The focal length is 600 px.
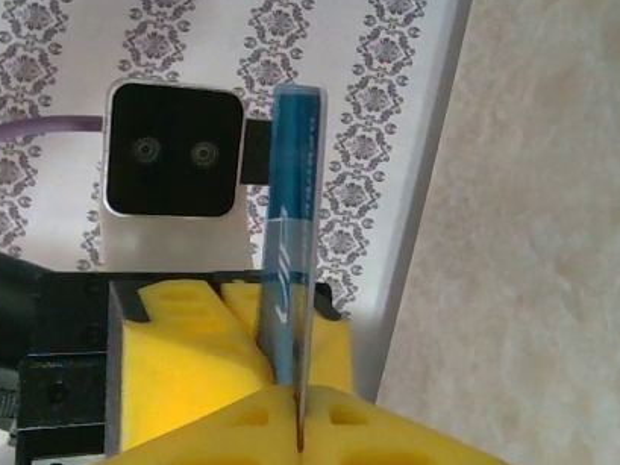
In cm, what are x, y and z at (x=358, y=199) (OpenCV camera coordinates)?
(5.9, -4.2, 73.6)

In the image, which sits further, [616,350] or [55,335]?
[616,350]

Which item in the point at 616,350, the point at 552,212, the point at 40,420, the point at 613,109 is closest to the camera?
the point at 40,420

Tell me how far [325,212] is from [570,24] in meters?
0.364

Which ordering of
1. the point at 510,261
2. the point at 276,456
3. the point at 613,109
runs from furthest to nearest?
the point at 510,261, the point at 613,109, the point at 276,456

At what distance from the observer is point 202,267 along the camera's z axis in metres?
0.200

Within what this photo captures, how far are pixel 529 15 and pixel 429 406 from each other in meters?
0.361

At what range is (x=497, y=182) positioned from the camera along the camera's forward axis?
0.513 metres

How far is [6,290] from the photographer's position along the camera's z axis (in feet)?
0.776

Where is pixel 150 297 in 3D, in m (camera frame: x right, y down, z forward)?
(-0.040, 0.016, 0.148)

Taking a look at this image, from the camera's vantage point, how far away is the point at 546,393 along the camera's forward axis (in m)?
0.395

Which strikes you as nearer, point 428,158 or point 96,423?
point 96,423

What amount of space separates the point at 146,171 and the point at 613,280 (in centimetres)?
28.3

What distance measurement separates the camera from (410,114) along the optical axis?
2.386 ft

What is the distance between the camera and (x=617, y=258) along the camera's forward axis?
351mm

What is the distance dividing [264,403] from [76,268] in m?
0.657

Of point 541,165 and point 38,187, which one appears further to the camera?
point 38,187

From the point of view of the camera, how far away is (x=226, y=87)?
68.9 cm

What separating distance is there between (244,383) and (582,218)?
0.338m

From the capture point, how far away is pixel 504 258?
0.481m

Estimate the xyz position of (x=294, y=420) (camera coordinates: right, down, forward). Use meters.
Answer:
(-0.002, 0.024, 0.079)

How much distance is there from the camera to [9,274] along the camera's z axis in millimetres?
241

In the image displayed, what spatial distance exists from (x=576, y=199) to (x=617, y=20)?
121 millimetres
